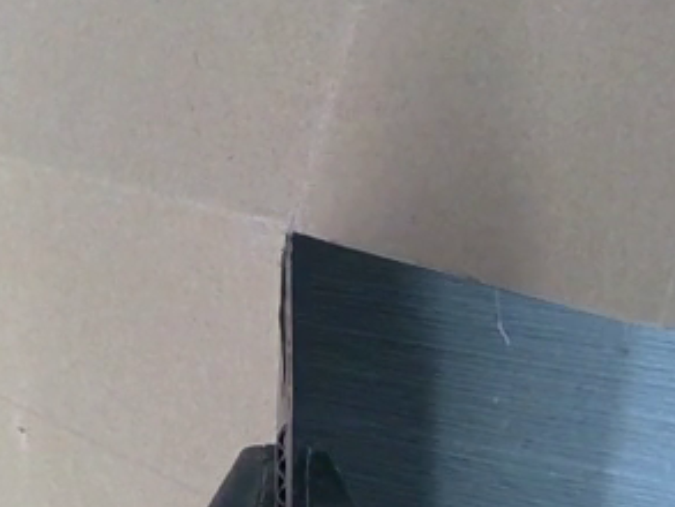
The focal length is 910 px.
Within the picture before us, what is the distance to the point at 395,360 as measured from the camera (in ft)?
0.97

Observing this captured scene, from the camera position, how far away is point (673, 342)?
27.4 centimetres

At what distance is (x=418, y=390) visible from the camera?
0.30 metres

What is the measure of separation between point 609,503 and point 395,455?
0.231 ft

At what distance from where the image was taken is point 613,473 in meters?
0.28

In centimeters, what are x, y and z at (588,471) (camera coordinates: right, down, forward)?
(8.0, 7.0, 28.7)

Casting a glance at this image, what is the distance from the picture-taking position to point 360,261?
29.3cm

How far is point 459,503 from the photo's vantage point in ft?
0.98

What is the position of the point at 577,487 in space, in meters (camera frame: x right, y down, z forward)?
(0.077, 0.075, 0.289)

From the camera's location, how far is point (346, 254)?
29.4 cm

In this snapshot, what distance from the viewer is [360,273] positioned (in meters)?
0.29

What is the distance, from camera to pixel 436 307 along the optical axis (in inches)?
11.40

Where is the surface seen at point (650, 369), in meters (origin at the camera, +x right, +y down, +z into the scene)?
(0.095, 0.036, 0.277)
